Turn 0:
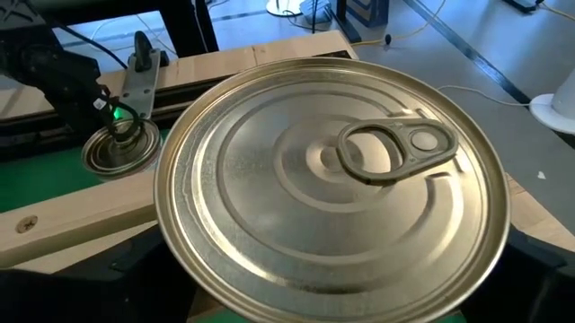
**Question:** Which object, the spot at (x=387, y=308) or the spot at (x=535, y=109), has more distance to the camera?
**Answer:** The spot at (x=535, y=109)

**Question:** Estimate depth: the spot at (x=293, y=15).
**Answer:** 2.21 metres

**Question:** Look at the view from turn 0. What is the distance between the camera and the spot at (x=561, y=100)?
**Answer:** 1.37 metres

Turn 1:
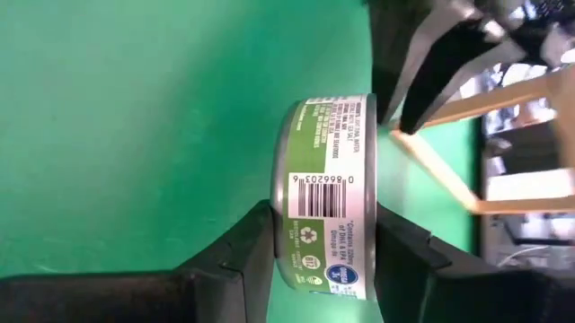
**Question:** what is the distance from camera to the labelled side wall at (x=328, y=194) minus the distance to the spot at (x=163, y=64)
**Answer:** -0.09 metres

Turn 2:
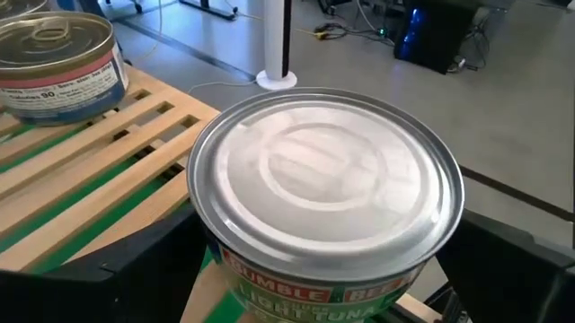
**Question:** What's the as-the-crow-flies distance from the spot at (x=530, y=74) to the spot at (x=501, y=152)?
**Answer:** 1.30 metres

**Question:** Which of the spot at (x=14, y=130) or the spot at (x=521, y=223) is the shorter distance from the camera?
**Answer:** The spot at (x=14, y=130)

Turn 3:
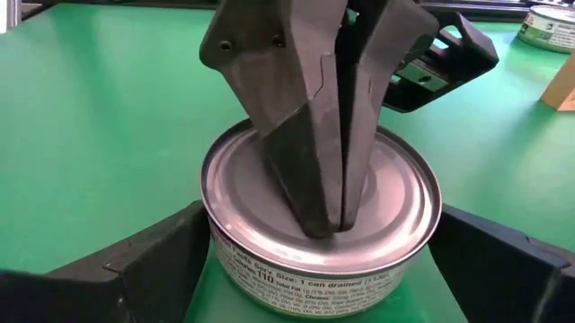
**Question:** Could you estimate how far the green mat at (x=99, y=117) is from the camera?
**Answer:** 0.20 metres

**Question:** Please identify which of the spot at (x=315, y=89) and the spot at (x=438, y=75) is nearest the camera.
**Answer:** The spot at (x=315, y=89)

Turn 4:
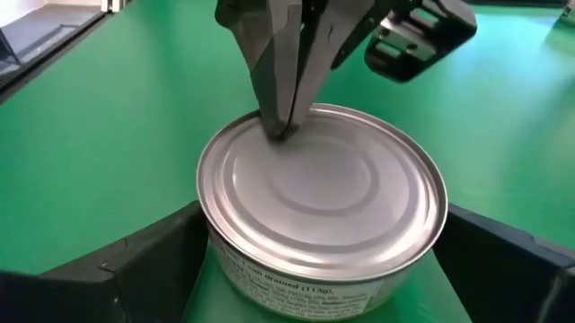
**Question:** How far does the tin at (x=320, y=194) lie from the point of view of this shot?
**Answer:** 0.10 metres

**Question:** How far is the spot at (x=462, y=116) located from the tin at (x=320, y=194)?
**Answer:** 0.16 metres

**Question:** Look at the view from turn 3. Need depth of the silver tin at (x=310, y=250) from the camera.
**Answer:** 0.08 metres

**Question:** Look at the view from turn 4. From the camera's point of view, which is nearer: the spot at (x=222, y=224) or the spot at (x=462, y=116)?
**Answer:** The spot at (x=222, y=224)

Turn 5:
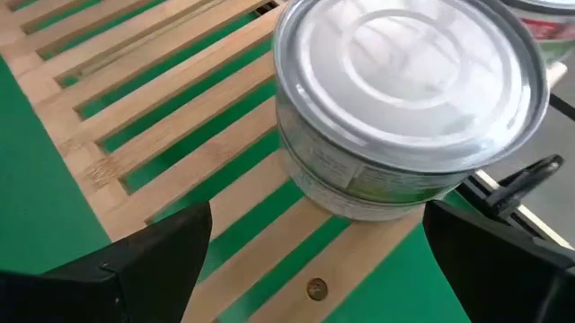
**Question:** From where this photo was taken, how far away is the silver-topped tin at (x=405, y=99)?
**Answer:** 0.09 metres

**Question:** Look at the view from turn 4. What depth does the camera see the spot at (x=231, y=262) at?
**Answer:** 0.09 metres

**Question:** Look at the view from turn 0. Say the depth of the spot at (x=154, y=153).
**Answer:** 0.33 metres

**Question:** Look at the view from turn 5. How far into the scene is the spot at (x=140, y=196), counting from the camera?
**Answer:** 0.14 metres

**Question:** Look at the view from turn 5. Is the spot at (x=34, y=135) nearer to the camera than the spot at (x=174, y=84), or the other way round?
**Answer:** The spot at (x=174, y=84)

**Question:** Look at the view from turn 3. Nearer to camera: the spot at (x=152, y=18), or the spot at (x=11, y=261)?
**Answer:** The spot at (x=11, y=261)

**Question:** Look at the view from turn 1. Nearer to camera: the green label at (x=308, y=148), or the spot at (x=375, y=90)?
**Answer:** The green label at (x=308, y=148)

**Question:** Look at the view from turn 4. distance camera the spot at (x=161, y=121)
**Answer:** 0.18 metres

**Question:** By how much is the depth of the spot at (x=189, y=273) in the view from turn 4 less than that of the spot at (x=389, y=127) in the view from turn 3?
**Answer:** 0.13 metres

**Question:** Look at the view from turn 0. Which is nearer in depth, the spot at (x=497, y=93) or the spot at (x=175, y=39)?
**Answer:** The spot at (x=175, y=39)

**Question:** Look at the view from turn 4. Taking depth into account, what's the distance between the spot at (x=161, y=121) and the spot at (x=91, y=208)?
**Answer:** 0.07 metres

